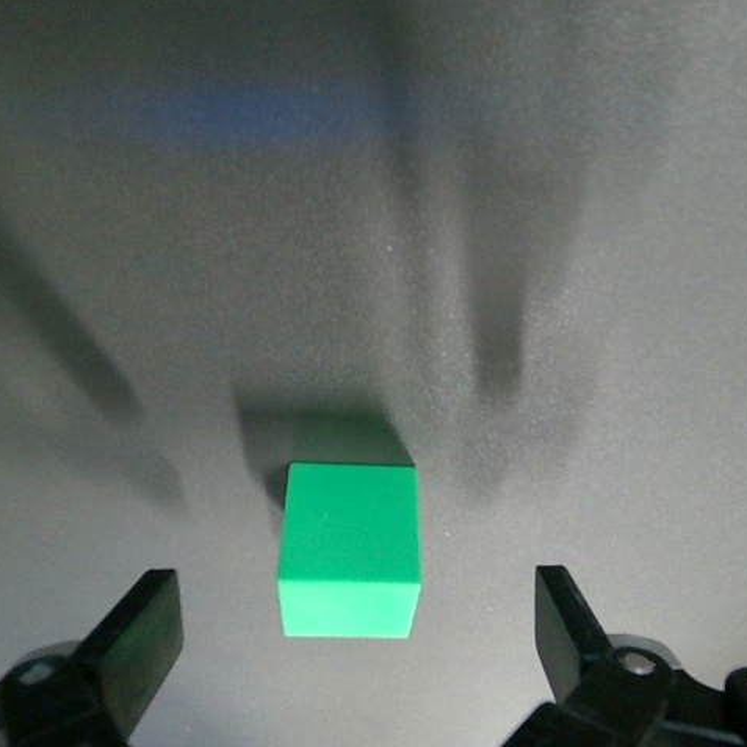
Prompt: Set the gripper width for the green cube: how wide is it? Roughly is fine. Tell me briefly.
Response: The width across the green cube works out to 34 mm.

